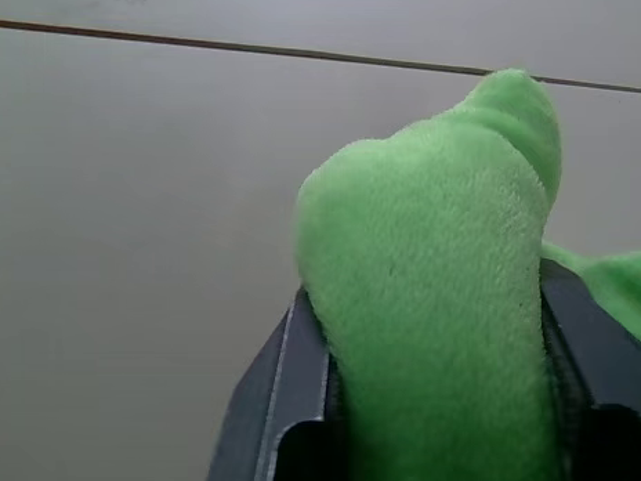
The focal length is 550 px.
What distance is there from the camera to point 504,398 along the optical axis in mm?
62

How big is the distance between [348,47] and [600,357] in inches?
5.34

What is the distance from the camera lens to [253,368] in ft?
0.231

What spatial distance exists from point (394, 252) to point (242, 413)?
0.027m

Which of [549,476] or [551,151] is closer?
[549,476]

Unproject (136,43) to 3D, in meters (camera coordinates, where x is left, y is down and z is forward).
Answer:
(0.055, -0.059, 0.166)

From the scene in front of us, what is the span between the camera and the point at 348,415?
6.5cm

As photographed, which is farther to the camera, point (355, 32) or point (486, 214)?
point (355, 32)

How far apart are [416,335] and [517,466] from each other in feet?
0.061

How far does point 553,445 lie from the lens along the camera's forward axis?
6.1cm

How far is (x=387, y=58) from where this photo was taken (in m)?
0.171

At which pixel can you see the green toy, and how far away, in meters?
[435, 317], 0.065 meters

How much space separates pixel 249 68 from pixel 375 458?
13.0cm

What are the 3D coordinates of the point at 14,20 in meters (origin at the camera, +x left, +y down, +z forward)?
(0.088, -0.064, 0.161)

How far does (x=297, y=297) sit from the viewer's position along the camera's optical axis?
83 millimetres

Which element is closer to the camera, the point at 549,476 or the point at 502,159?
the point at 549,476

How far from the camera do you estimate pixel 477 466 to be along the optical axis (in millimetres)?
60

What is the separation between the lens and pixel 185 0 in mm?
171
